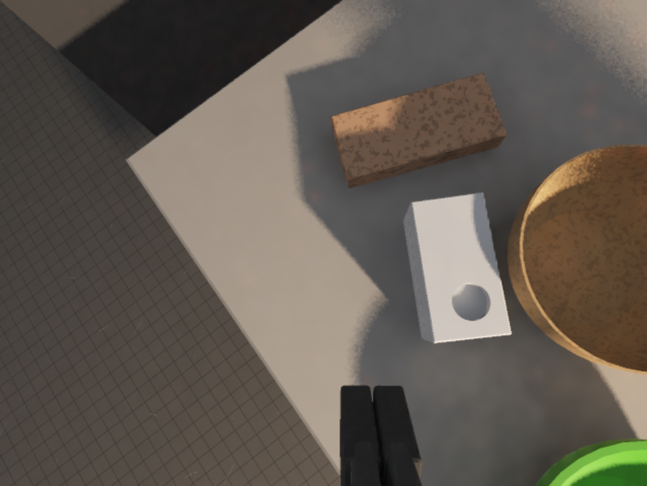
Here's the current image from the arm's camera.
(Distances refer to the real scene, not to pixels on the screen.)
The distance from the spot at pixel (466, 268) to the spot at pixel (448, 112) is 8 cm.
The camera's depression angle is 78°.
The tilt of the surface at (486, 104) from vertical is 90°.
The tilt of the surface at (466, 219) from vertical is 90°.
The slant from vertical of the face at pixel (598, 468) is 53°.
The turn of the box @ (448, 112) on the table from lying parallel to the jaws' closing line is 15°.
